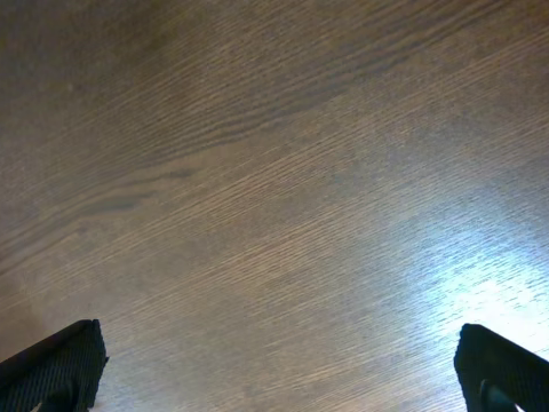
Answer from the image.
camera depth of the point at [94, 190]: 28.3 centimetres
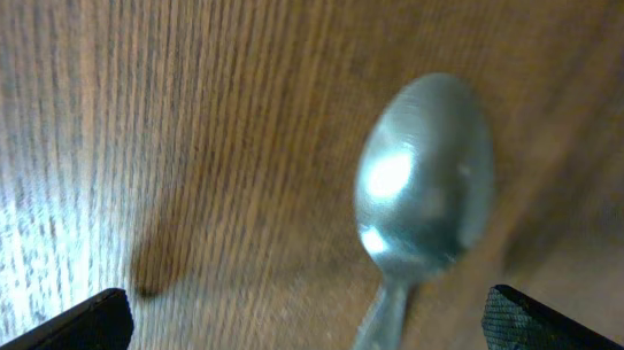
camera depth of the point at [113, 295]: 8.8 centimetres
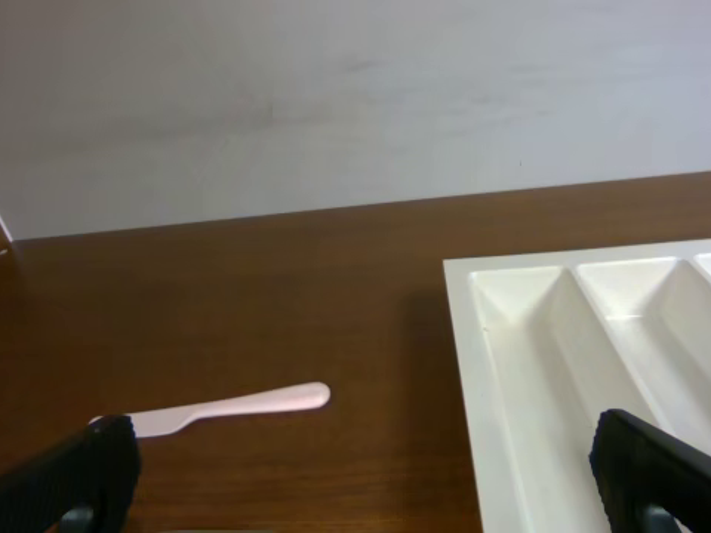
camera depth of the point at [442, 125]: 55.8 centimetres
